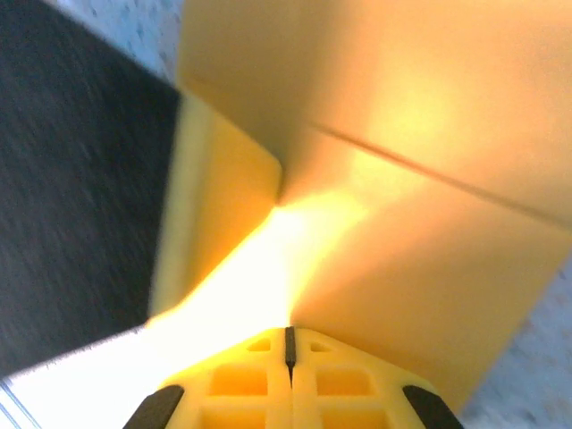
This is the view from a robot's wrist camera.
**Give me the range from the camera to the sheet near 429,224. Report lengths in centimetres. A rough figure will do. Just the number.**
7

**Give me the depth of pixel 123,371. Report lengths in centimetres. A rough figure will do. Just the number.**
15

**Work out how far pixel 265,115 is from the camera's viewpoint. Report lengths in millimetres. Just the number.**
82

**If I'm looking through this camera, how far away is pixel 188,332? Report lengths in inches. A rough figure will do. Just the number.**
5

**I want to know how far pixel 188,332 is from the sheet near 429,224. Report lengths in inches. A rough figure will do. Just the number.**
3

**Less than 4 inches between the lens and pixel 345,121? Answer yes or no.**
yes

